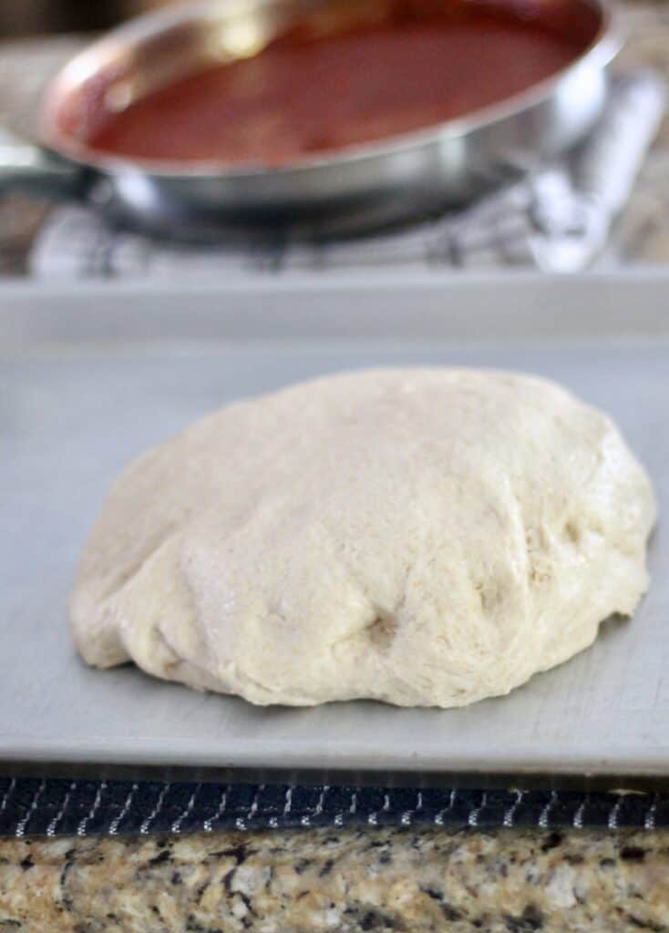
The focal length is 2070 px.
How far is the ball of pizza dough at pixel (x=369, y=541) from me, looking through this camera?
Close to 791 mm.
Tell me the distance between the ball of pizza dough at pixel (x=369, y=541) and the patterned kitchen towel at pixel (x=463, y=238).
I get 324 mm.
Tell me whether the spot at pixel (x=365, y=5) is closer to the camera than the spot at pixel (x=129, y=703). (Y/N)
N
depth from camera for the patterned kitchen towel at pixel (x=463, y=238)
I'd estimate 1074 mm.
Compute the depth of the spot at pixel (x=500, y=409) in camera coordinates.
845 mm, roughly.
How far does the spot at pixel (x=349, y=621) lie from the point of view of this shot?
It's about 777 mm away.
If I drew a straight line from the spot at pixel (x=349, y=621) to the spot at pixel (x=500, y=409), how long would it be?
The distance is about 123 mm.
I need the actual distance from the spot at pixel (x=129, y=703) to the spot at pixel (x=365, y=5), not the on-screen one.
Roughly 572 mm in a straight line.
